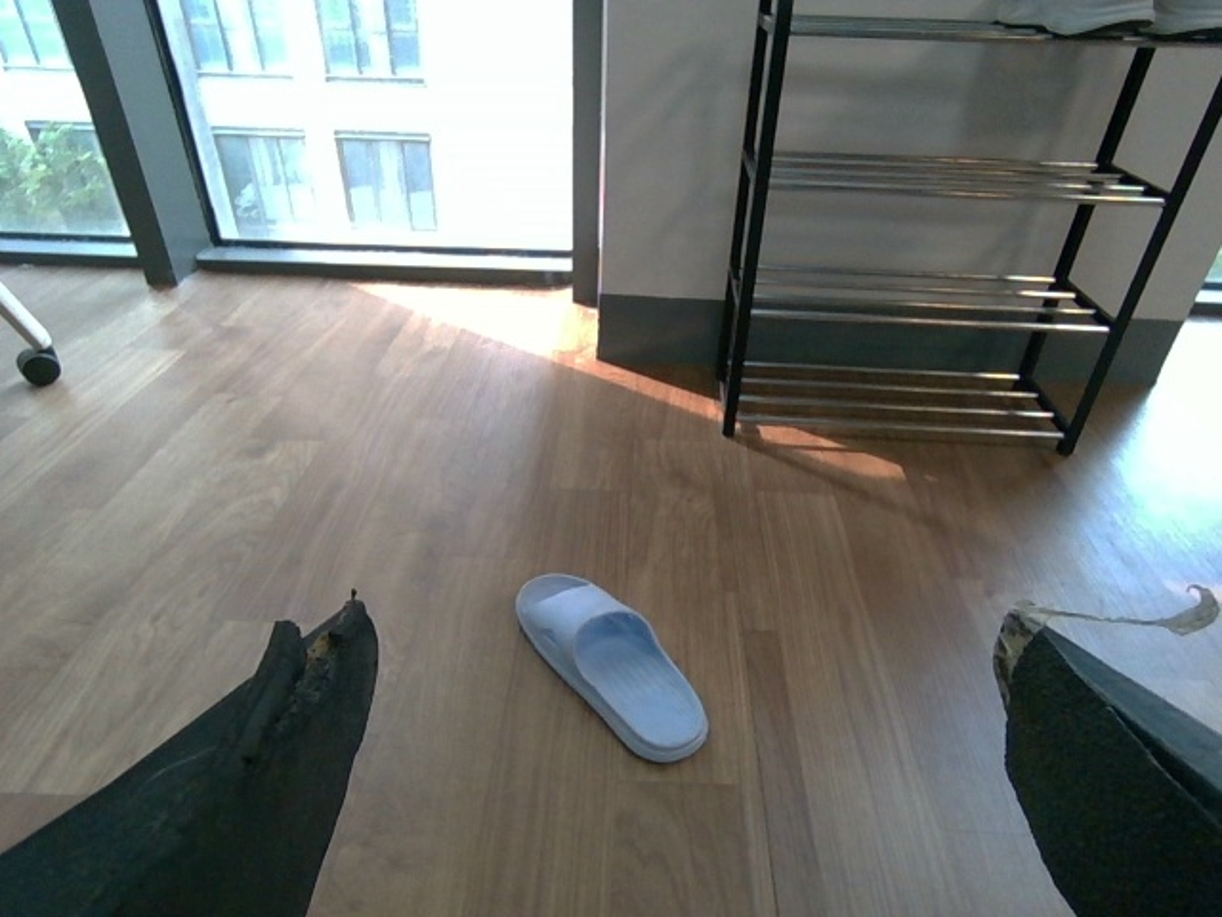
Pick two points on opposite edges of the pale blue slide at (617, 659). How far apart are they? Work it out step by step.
Real size ≈ 9.2 cm
Edge pixels: (581, 695), (650, 629)
Size in pixels = √((650 - 581)² + (695 - 629)²) = 95 px
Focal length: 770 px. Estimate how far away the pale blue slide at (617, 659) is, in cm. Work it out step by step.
Depth = focal length × real size / size in pixels = 770 × 9.2 / 95 = 74.6 cm
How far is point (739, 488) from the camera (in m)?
0.992
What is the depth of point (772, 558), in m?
0.870
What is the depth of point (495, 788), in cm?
63.5
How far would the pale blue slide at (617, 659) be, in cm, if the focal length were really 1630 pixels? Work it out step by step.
Depth = focal length × real size / size in pixels = 1630 × 9.2 / 95 = 157.9 cm
